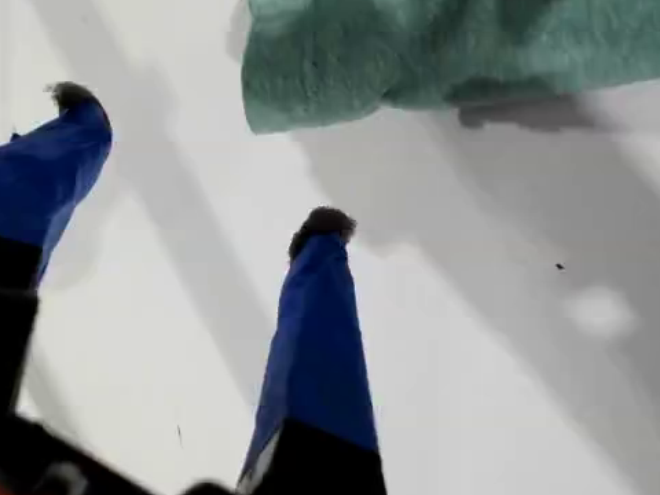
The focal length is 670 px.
<question>Report the depth value at the spot at pixel (190, 154).</question>
<answer>217 millimetres</answer>
<question>Measure how far the spot at pixel (190, 154) and the spot at pixel (212, 391) are from each other.</question>
<answer>95 millimetres</answer>
<question>Kindly provide the distance between the spot at pixel (195, 255) and the spot at pixel (186, 244).</question>
<answer>5 millimetres</answer>
<question>Which is the more faraway one, the spot at pixel (76, 270) or the spot at pixel (195, 255)?</question>
<answer>the spot at pixel (76, 270)</answer>
<question>How far does the spot at pixel (186, 244) lie from the point of view of this shot?</question>
<answer>234 millimetres</answer>
